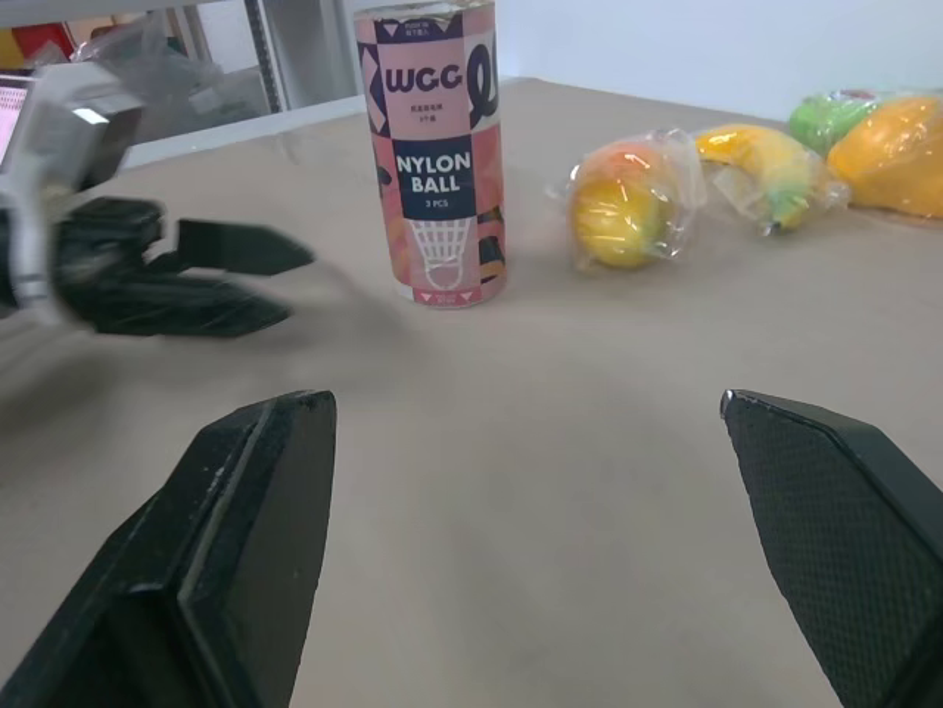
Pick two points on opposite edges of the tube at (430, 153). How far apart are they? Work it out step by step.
Actual size ≈ 6.5 cm
Edge pixels: (374, 157), (501, 150)
Size in pixels = √((501 - 374)² + (157 - 150)²) = 127 px
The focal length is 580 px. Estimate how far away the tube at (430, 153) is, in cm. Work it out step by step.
Distance = focal length · actual size / size in pixels = 580 · 6.5 / 127 = 29.7 cm
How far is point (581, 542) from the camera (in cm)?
19.0
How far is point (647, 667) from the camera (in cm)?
14.7
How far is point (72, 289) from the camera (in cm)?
25.2
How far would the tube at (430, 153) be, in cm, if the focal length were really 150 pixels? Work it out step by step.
Distance = focal length · actual size / size in pixels = 150 · 6.5 / 127 = 7.7 cm
